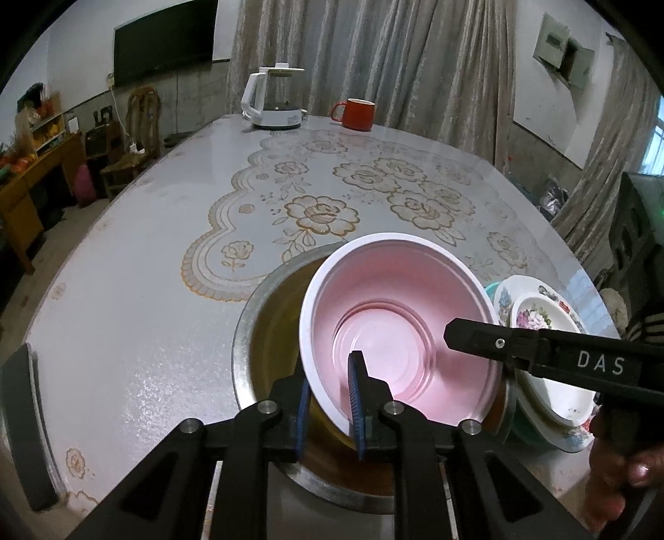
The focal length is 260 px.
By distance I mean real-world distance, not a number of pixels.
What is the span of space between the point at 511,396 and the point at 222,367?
0.196m

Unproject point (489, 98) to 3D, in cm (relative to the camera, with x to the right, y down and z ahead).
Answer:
(110.6, -132.5, 112.0)

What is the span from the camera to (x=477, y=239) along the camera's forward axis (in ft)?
1.086

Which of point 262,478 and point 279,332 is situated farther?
point 279,332

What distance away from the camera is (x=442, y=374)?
0.146 metres

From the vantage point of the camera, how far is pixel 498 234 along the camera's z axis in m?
0.361

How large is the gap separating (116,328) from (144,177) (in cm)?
32.4

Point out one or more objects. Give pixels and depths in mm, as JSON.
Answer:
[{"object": "pink bowl", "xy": [399, 328], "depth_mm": 162}, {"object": "white electric kettle", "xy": [274, 100], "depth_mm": 494}, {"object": "red mug", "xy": [355, 114], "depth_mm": 579}, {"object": "worktop", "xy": [145, 291], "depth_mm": 192}, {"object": "wide metal basin", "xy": [245, 332], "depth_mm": 129}]

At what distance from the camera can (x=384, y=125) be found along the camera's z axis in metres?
1.563

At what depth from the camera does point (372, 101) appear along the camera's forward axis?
1.421m

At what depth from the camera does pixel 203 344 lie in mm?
173

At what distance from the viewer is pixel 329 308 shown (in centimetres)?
13.9

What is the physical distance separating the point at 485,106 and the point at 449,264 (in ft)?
6.319

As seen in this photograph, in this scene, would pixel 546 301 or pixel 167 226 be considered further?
pixel 167 226

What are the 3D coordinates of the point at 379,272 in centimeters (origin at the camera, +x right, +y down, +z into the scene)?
(2.9, -1.0, 14.9)

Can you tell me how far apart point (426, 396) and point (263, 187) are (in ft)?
1.052

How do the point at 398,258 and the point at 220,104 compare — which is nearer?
the point at 398,258

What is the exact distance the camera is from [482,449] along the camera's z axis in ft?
0.173
